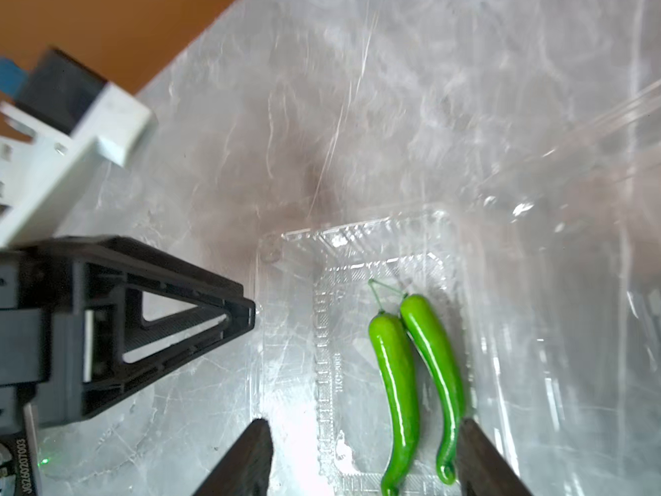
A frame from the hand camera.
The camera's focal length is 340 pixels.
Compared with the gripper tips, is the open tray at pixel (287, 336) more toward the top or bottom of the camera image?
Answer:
Top
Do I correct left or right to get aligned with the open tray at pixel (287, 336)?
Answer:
Left
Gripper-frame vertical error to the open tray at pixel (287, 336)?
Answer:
0.082m down
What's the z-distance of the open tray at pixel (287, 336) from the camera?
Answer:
0.253m
